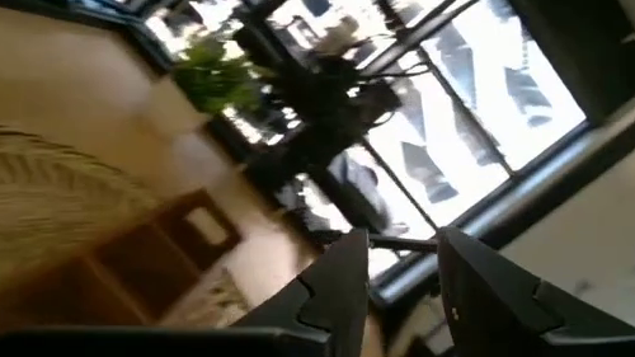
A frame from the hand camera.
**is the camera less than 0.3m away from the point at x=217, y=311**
No.

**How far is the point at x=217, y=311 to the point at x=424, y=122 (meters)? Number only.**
2.77

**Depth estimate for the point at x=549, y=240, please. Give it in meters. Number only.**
2.67

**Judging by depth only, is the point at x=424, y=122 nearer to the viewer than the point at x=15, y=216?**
No.

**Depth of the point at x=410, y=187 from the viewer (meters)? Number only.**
3.09

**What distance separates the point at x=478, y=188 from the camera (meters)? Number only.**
3.00

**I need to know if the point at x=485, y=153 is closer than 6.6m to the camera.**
Yes.

